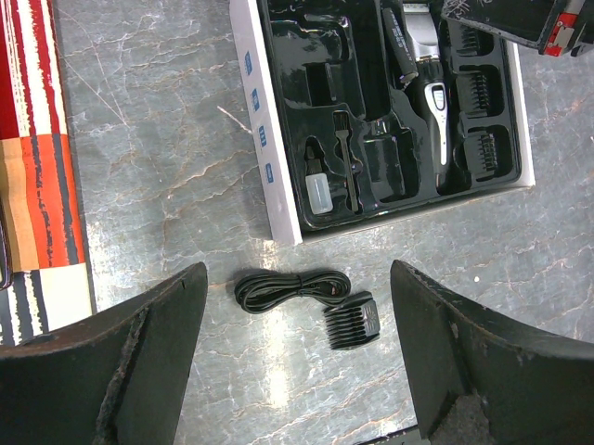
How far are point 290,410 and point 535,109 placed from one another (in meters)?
0.465

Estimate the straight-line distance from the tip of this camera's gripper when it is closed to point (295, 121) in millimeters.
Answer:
161

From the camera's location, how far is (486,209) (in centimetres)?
43.1

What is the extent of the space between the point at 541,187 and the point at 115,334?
0.530 m

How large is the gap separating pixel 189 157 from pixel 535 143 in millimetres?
427

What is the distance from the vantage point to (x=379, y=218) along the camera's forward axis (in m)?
0.309

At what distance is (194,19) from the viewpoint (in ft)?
0.986

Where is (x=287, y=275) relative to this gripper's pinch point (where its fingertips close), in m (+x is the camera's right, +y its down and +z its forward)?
(-0.012, 0.028, 0.176)

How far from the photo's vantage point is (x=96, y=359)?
0.069 metres

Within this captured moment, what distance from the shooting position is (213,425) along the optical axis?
0.311 meters

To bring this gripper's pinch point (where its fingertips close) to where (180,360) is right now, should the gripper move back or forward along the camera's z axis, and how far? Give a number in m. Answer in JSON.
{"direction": "back", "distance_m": 0.034}

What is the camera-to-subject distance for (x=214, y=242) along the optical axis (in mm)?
310

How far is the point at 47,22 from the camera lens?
247mm

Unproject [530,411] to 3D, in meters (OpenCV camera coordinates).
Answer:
(0.038, 0.032, 0.061)

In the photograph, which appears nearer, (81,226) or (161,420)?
(161,420)

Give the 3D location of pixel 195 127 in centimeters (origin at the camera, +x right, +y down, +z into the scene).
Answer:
(-8.9, -8.0, 30.2)

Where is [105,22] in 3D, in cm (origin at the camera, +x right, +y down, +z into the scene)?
(-15.1, -15.4, 27.6)

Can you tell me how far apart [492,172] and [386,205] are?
5.52 inches

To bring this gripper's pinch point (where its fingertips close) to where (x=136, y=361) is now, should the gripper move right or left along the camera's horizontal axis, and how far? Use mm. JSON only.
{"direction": "left", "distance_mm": 37}

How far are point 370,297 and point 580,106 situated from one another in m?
0.418

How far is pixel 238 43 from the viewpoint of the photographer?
0.994 ft

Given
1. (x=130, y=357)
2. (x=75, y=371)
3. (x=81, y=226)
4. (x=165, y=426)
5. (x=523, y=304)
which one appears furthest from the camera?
(x=523, y=304)

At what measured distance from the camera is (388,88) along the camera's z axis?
31.7 cm

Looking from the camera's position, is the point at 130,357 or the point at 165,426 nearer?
the point at 130,357

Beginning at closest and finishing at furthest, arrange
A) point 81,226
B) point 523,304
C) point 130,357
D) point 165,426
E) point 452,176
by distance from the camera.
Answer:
1. point 130,357
2. point 165,426
3. point 81,226
4. point 452,176
5. point 523,304

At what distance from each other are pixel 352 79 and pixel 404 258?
188 mm

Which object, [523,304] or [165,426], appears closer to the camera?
[165,426]
